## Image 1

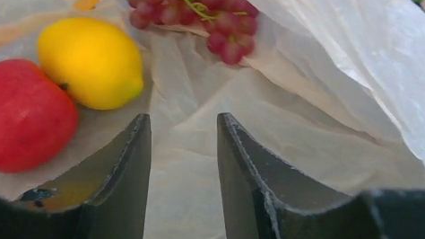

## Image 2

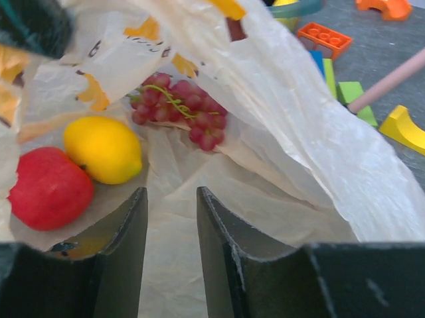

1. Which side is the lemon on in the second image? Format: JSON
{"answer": "left"}
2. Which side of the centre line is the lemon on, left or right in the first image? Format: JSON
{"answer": "left"}
